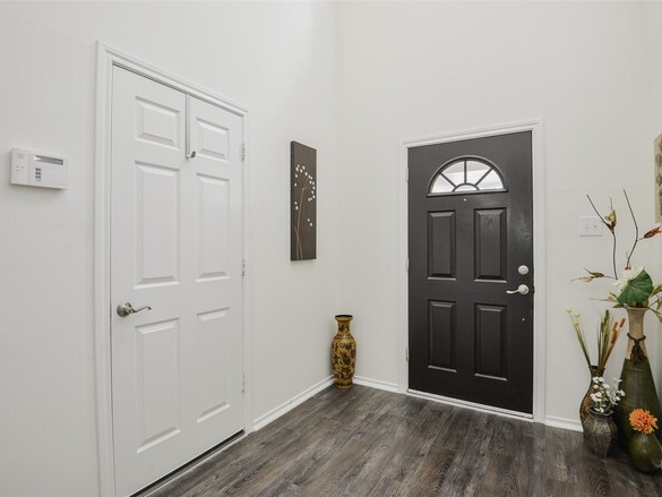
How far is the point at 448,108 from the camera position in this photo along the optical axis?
9.78ft

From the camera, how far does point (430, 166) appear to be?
3.04 metres

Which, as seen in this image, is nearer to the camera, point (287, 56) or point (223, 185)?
point (223, 185)

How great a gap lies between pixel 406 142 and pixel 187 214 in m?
1.92

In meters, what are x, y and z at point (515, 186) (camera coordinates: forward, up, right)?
(2.70, 0.44, 1.31)

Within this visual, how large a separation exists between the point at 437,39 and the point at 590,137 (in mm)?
1376

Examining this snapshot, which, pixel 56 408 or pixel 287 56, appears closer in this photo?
pixel 56 408

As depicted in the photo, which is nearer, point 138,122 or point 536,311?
point 138,122

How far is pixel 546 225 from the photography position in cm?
262

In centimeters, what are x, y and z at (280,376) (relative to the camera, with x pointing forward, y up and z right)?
(275, -94, -38)

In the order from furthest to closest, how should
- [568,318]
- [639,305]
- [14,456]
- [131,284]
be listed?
[568,318]
[639,305]
[131,284]
[14,456]

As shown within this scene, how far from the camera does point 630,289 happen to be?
212 centimetres

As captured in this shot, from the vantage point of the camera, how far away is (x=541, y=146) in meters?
2.62

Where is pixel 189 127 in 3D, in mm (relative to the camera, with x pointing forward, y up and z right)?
(2039, 663, -776)

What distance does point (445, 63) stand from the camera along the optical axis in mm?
2997

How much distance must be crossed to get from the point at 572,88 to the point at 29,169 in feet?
10.1

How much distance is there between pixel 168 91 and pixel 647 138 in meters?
2.82

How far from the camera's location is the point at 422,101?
3.09 meters

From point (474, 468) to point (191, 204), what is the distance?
213cm

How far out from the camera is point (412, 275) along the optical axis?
3126mm

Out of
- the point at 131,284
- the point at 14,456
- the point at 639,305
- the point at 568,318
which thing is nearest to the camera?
the point at 14,456

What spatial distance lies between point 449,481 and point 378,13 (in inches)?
138

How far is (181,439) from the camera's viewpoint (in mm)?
2013
